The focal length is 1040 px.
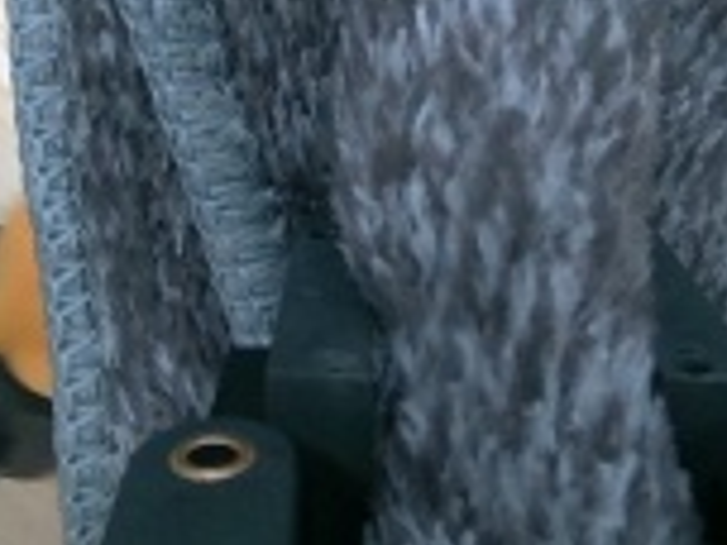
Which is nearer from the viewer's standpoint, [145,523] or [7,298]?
[145,523]

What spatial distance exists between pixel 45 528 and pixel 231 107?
5.90 inches

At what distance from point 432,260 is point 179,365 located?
3.7cm

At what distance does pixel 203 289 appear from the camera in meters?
0.104

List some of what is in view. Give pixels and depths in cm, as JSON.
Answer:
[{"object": "grey cloth", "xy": [495, 131], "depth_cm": 7.8}]

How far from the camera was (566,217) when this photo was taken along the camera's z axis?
0.077m

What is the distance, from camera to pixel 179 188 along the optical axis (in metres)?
0.102

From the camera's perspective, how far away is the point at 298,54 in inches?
3.86

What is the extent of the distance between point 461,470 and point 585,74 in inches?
1.23

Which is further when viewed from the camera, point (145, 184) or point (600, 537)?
point (145, 184)

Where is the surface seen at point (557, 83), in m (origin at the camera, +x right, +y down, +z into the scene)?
(0.015, -0.014, 0.078)

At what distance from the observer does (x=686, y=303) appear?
0.087 m

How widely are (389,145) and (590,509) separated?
31 millimetres

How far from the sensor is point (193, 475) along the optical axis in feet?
0.233

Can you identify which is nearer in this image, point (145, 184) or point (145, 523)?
point (145, 523)

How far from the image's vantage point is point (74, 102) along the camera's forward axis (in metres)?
0.105

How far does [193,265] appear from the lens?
10.4 centimetres

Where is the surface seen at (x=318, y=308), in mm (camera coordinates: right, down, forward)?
(-4, 3, 85)
